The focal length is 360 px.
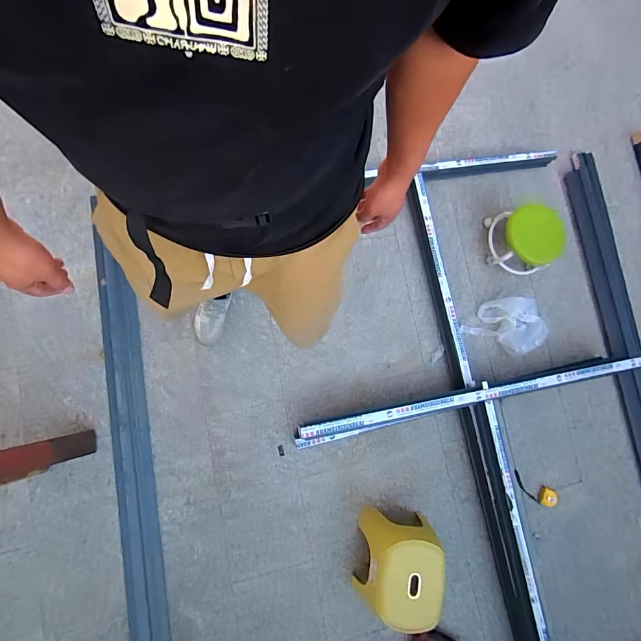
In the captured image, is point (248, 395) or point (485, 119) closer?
point (248, 395)

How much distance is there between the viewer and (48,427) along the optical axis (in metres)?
1.27

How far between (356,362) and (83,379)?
1004 mm

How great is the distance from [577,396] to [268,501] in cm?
134.4

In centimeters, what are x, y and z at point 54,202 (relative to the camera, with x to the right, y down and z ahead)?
(-98.3, -43.7, 134.7)

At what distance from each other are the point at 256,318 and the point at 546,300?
1.28 meters

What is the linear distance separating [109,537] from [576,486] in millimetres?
1826

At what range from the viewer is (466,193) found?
1666mm

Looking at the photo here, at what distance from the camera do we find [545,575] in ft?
4.76

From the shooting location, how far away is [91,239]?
139.8 cm

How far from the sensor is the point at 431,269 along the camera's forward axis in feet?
4.94

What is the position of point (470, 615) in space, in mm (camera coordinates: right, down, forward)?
(580, 1140, 1411)

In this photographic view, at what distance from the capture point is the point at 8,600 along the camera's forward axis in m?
1.21

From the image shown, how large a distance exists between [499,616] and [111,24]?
1.98 meters

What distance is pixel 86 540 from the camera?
126.3 cm

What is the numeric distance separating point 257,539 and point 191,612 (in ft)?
1.06

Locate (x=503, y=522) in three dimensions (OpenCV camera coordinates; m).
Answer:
(0.672, 0.741, 1.338)

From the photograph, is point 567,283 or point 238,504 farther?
point 567,283

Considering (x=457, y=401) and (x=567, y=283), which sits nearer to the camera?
(x=457, y=401)

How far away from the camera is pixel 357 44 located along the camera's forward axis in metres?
0.22

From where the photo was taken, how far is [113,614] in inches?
48.33
